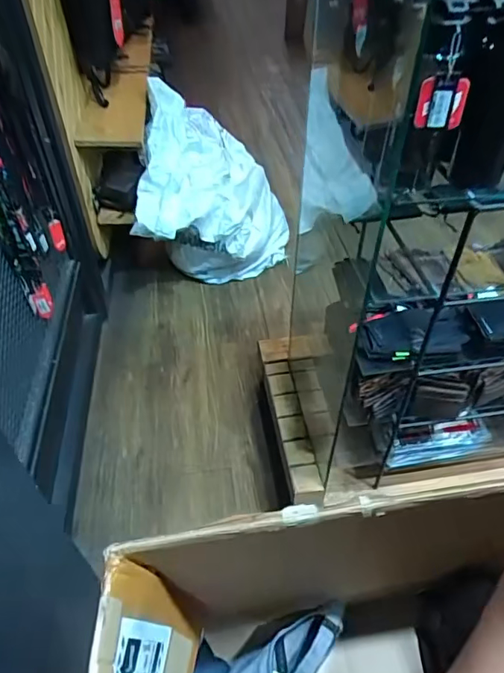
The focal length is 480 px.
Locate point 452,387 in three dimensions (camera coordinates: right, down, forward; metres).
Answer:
(0.420, 0.107, 1.015)

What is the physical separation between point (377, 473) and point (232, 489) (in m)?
0.40

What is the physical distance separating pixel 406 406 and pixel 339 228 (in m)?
0.43

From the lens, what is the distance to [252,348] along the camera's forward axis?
5.629 ft

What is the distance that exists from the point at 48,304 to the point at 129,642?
2.874 feet

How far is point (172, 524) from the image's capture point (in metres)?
1.28

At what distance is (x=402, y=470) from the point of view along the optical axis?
127.5cm

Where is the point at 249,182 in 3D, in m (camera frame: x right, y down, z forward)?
(-0.010, -0.616, 1.938)

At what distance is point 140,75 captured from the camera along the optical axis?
195.9cm

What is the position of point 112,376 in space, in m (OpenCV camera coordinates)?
(-0.469, 0.134, 1.625)

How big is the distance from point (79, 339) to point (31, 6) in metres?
0.98

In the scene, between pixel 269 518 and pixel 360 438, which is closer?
pixel 269 518

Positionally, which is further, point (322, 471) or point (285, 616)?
point (322, 471)

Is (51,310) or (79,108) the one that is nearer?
(51,310)

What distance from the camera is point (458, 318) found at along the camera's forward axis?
959 millimetres

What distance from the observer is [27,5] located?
1.35 metres

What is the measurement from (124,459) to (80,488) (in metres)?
0.14

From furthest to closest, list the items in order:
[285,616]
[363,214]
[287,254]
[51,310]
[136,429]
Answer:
[287,254] → [363,214] → [136,429] → [51,310] → [285,616]

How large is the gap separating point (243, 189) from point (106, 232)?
55.9 centimetres

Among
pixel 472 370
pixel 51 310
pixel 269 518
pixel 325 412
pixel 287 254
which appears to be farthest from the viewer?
pixel 287 254

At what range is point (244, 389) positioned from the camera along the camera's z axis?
160.9cm

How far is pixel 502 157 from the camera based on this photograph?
0.70 m

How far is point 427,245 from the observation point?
3.703 ft
